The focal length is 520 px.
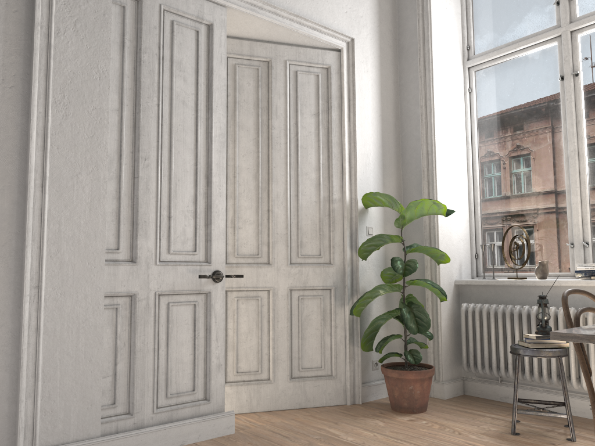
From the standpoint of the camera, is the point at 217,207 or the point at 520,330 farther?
the point at 520,330

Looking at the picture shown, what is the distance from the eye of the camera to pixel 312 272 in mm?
3956

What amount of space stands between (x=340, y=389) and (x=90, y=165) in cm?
242

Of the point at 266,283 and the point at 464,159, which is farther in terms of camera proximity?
the point at 464,159

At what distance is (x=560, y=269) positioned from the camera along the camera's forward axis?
3960 mm

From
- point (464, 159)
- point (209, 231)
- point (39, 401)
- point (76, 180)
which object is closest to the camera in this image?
point (39, 401)

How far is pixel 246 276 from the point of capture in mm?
3806

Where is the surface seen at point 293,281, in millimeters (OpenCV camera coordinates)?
(-33, 409, 3905)

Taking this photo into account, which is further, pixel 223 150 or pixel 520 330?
pixel 520 330

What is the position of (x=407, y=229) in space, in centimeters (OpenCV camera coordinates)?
(96, 2, 447)

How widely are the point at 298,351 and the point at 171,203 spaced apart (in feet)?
4.99

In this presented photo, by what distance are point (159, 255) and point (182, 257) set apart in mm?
150

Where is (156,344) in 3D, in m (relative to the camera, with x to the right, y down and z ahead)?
(-0.83, 0.68, 3.01)

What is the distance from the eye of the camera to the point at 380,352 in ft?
12.4

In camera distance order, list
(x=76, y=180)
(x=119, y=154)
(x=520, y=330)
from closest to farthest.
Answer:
1. (x=76, y=180)
2. (x=119, y=154)
3. (x=520, y=330)

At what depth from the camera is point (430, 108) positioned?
4.33m

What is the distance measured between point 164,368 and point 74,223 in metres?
0.99

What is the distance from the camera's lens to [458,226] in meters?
4.42

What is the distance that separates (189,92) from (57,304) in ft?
5.00

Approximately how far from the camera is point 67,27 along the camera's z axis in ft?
9.22

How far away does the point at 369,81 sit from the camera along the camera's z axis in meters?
4.38

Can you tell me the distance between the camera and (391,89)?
14.9 ft

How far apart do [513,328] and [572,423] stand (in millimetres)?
890
